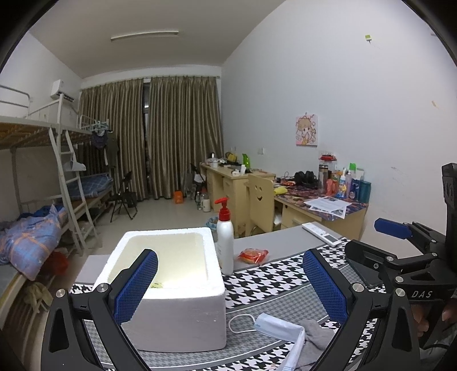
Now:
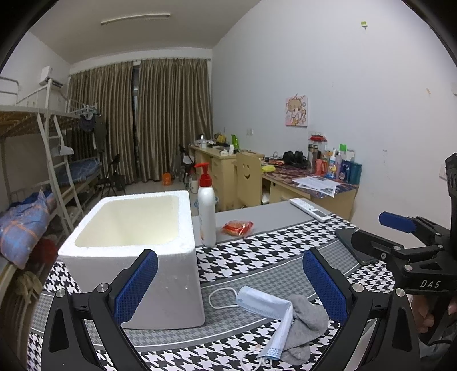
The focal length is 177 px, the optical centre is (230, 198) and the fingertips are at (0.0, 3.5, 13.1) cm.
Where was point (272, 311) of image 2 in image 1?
[286, 335]
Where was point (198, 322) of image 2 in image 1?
[220, 345]
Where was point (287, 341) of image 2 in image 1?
[299, 360]
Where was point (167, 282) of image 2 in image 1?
[199, 316]
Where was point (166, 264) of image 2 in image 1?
[199, 303]
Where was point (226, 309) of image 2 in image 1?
[244, 333]
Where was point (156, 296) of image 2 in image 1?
[183, 323]
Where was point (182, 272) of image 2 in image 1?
[213, 309]
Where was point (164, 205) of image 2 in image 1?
[188, 242]
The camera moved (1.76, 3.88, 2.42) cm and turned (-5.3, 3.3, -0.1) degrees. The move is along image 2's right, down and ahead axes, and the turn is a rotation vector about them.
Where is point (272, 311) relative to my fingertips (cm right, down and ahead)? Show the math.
In image 1: (286, 335)
Lens distortion: too large to triangulate
Depth ≈ 22.5 cm
Right of the camera ≈ 6.6 cm
Down from the camera ≈ 17.4 cm
From the fingertips = (right, down, depth) − fingertips = (6.6, 17.4, 22.5) − (0.0, 3.5, 13.1) = (6.6, 13.9, 9.4) cm
If I closed now, would that point be between the fingertips? no
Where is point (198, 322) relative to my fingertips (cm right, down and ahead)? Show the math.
In image 1: (220, 345)
Lens distortion: too large to triangulate
Depth ≈ 20.8 cm
Right of the camera ≈ -4.6 cm
Down from the camera ≈ 18.0 cm
From the fingertips = (right, down, depth) − fingertips = (-4.6, 18.0, 20.8) − (0.0, 3.5, 13.1) = (-4.6, 14.5, 7.7) cm
If I closed now, would that point be between the fingertips? no
